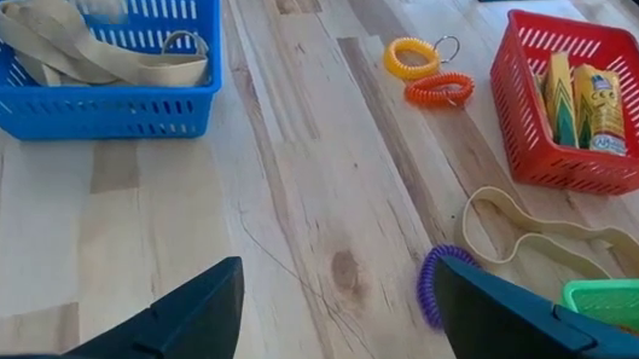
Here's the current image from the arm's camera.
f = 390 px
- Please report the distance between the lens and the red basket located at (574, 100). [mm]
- 309 mm
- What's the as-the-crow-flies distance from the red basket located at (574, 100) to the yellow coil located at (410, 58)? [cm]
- 14 cm
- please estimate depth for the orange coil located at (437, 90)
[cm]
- 35 cm
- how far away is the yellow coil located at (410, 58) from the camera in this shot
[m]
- 0.37 m
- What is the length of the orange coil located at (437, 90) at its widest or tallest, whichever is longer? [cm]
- 6 cm
